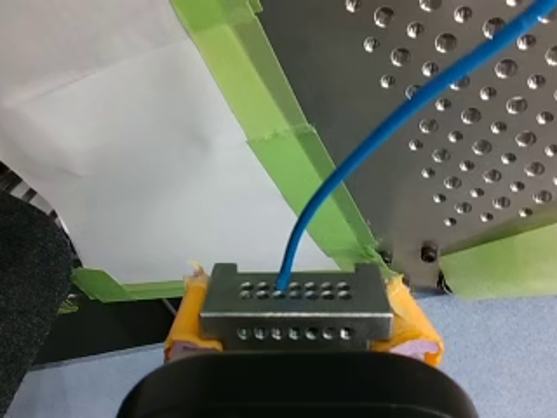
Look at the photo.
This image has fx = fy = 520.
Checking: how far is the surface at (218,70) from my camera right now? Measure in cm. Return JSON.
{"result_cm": 27}
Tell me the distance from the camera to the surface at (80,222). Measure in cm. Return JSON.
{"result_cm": 47}
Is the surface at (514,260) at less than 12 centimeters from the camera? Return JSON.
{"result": false}
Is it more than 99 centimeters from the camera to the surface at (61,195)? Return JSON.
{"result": false}
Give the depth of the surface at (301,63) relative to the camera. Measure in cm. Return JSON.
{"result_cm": 26}
